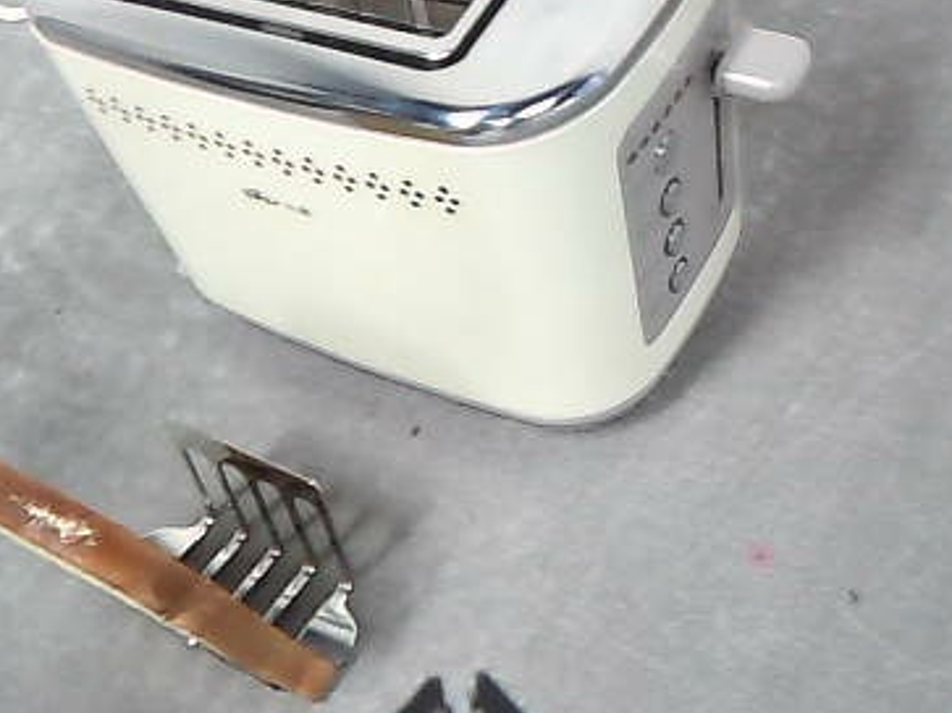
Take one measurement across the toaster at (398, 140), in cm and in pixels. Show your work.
Actual span ~ 24.5 cm
Edges: (103, 140), (738, 140)
Apparent span = 738 - 103 = 635 px
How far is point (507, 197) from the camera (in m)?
0.371
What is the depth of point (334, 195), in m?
0.409
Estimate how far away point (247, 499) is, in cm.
51.4
